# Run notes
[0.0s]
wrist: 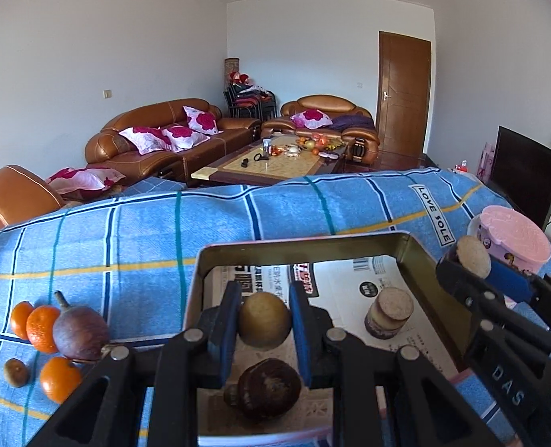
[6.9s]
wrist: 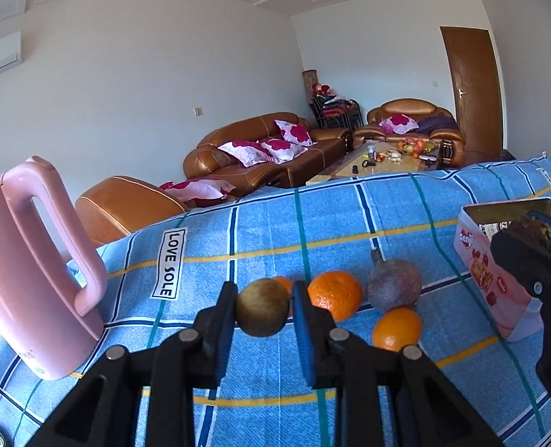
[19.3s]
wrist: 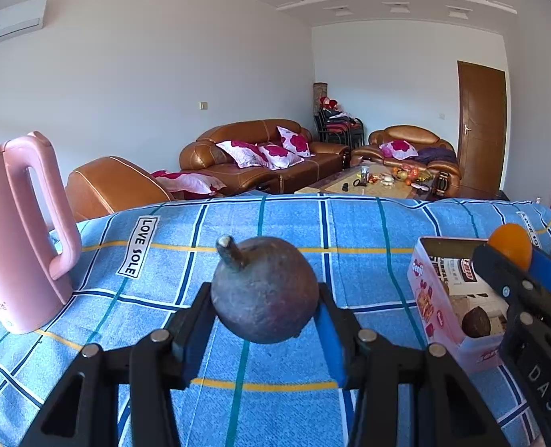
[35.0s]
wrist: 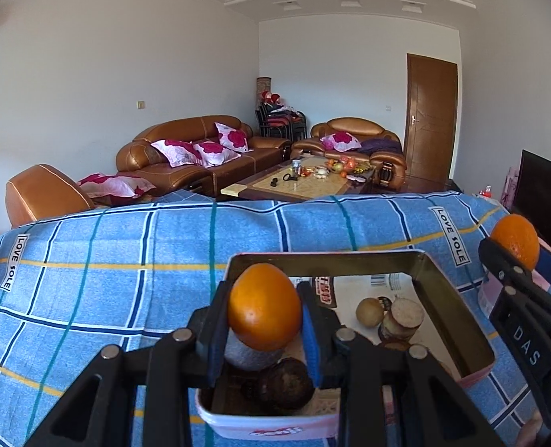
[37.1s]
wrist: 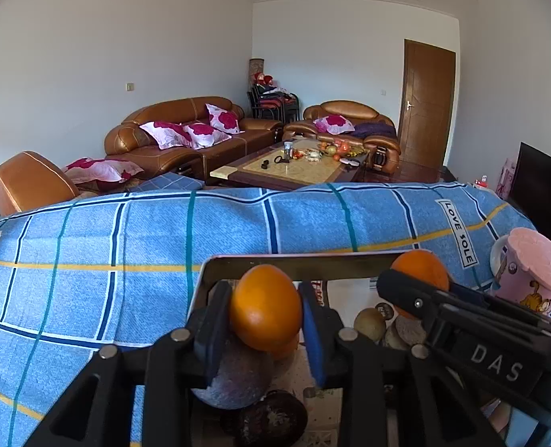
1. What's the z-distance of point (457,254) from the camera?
0.22 m
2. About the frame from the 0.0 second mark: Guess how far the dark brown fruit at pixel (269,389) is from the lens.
0.12 m
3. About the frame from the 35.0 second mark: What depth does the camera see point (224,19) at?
2.71 m
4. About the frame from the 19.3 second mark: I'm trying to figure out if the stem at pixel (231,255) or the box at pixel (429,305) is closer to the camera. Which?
The stem
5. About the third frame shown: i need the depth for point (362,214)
0.29 m
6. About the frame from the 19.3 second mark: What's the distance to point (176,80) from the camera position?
2.01 m
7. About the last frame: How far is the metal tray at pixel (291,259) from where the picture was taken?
0.19 m
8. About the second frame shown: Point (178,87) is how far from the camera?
2.10 m
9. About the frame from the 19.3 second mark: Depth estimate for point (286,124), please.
3.12 m
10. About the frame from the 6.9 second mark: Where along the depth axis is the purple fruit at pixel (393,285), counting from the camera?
0.16 m
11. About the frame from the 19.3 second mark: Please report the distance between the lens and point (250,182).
1.86 m
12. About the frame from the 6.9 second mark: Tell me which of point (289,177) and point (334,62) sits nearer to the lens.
Point (289,177)
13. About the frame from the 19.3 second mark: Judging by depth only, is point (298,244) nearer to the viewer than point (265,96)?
Yes
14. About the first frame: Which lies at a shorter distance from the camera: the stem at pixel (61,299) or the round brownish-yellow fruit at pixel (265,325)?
The round brownish-yellow fruit
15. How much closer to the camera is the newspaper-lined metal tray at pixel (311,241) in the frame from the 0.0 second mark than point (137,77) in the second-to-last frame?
1.71 m
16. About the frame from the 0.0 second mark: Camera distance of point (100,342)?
0.13 m
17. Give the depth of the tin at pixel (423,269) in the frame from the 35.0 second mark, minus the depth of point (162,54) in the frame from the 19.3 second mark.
-1.56 m
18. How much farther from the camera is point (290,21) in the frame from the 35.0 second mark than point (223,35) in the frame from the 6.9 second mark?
0.83 m
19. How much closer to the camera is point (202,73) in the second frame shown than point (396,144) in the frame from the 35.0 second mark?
0.63 m
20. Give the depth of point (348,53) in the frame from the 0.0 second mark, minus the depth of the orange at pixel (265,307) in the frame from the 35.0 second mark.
2.96 m
